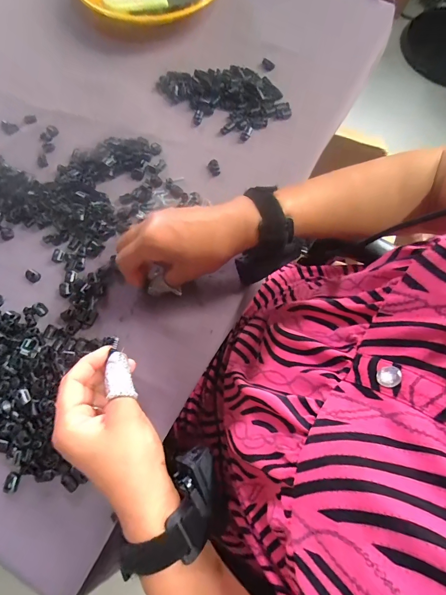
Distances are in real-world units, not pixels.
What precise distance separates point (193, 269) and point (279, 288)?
0.548ft

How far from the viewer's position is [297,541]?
16.6 centimetres

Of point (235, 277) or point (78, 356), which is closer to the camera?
point (78, 356)

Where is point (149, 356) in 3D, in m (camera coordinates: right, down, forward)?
(-0.077, 0.061, 0.330)

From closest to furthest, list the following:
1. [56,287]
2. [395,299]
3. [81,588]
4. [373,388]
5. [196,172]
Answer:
[373,388], [395,299], [81,588], [56,287], [196,172]

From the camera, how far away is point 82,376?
268 millimetres

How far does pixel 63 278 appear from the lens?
1.187ft

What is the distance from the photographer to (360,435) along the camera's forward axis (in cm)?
17.2

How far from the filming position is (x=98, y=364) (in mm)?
281

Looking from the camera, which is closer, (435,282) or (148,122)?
(435,282)

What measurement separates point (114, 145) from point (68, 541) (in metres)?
0.44

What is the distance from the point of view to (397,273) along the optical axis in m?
0.22

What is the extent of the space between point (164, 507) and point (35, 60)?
628 mm

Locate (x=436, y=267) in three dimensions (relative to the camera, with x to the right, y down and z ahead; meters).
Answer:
(0.134, -0.019, 0.199)

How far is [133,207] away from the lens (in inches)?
15.27

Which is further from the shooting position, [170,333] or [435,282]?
[170,333]

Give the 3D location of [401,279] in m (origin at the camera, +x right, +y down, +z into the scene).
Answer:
(0.120, -0.012, 0.214)

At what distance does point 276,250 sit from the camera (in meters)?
0.32

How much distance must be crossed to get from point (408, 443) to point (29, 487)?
315 millimetres

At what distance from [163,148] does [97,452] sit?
1.200ft

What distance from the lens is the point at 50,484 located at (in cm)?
29.2

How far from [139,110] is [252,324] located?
34.1 centimetres

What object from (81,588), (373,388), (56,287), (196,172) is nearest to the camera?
(373,388)
